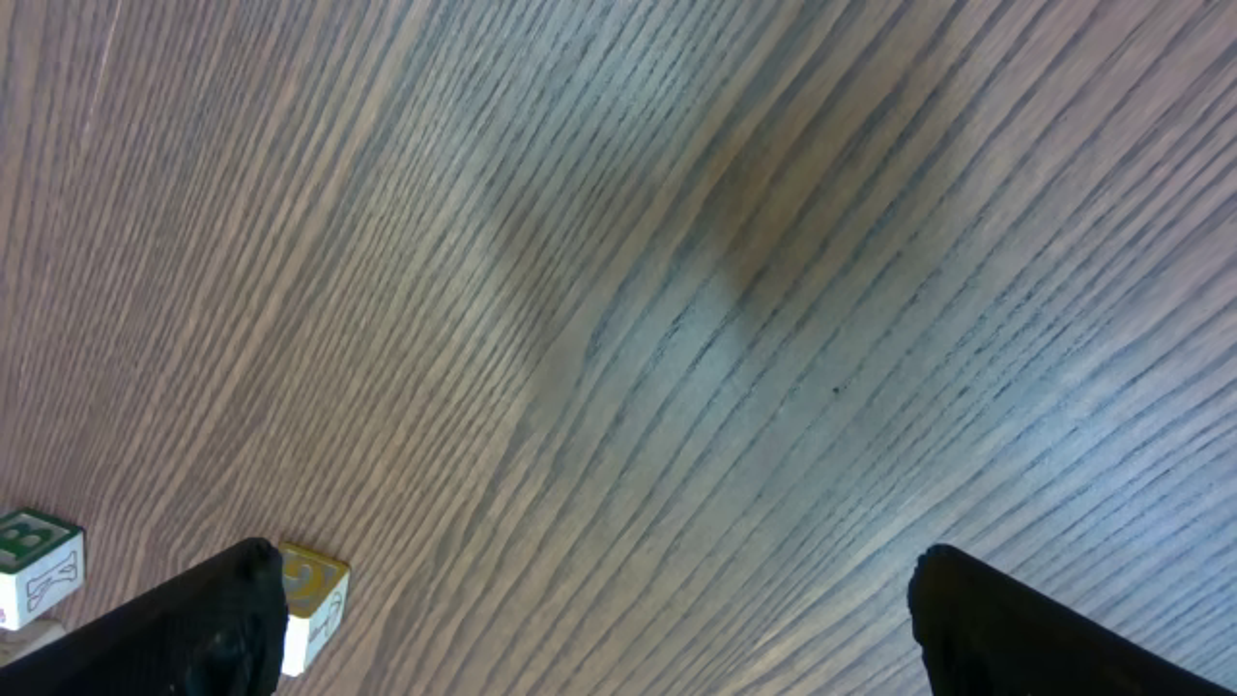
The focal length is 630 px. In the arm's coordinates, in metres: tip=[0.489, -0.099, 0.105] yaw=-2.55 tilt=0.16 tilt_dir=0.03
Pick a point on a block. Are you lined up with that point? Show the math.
Block: pixel (41, 540)
Going straight down, the gripper lands at: (660, 339)
Offset right in the image ≈ -0.253 m
Offset up in the image ≈ -0.099 m
Image right, in the arm's axes = (cos(yaw), sin(yaw)) = (cos(-2.55), sin(-2.55)) = (-0.830, -0.558)
Image up, in the arm's axes = (-sin(yaw), cos(yaw)) = (0.558, -0.830)
Move = offset right × image right + offset up × image up = -0.253 × (-0.830, -0.558) + (-0.099) × (0.558, -0.830) = (0.155, 0.223) m
Goal = tip + move = (0.489, -0.099) + (0.155, 0.223) = (0.644, 0.124) m
Length of the move = √(0.155² + 0.223²) = 0.272 m
Lined up (within 0.02 m)? 0.272 ≥ 0.02, so no
